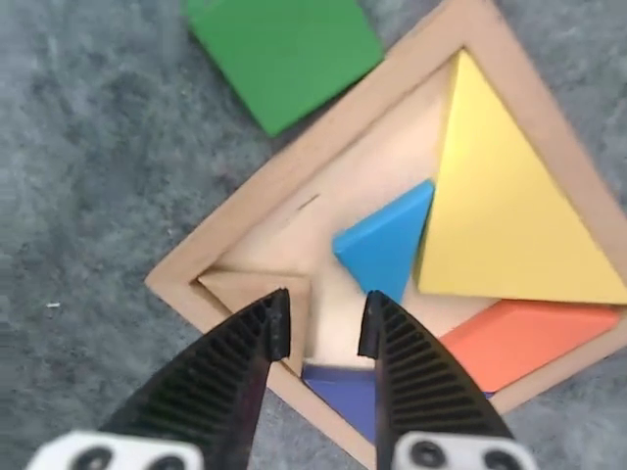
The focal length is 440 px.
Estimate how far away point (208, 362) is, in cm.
9.6
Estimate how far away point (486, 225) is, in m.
0.13
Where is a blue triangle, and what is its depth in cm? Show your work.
Position in the image: (387, 246)
Endpoints: (355, 224), (419, 242)
Apparent span = sqrt((419 - 355)^2 + (242 - 224)^2) = 66 px
Real span: about 2.0 cm
Depth = focal length * real span / apparent span = 440 * 2.0 / 66 = 13.3 cm
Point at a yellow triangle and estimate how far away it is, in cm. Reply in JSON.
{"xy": [500, 206], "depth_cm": 12.6}
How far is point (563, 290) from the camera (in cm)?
13.7
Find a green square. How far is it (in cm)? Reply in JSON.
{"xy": [285, 50], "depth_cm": 11.0}
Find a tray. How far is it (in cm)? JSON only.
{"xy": [323, 147], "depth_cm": 12.3}
